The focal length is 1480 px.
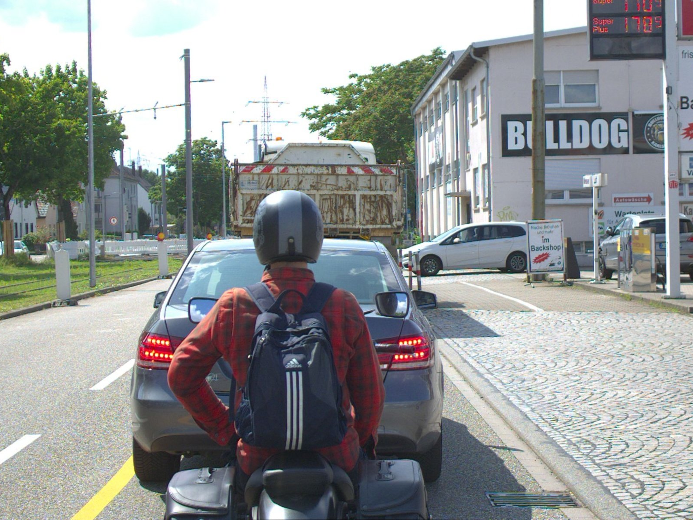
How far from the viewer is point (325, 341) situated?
4.66 m

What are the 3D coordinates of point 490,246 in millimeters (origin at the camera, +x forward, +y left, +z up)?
(46308, -4492, 425)

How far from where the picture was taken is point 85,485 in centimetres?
891

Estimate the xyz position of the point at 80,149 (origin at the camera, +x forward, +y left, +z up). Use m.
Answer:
(74.75, 13.39, 5.52)

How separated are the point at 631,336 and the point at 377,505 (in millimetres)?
15037

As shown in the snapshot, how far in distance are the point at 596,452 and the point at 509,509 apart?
1764mm

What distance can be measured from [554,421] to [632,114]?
128 ft

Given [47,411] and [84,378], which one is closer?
[47,411]

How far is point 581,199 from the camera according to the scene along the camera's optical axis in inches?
1956

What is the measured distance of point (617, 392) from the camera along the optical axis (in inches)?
527

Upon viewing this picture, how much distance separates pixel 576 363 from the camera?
16.1m

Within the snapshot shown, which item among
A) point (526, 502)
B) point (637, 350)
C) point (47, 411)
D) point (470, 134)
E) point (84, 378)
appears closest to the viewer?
point (526, 502)

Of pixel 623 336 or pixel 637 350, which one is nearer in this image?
pixel 637 350

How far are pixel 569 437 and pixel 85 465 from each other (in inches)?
136

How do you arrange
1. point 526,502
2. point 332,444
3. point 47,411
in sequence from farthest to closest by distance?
1. point 47,411
2. point 526,502
3. point 332,444

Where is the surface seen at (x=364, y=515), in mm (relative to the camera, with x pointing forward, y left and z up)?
(4585, -57, -783)

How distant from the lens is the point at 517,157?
163 ft

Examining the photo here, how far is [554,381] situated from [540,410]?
7.21ft

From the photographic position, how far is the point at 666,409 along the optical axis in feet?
39.4

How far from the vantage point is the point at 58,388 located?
14.4m

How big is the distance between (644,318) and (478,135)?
37334mm

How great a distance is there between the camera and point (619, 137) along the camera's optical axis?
4954cm

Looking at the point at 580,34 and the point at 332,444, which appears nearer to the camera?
the point at 332,444
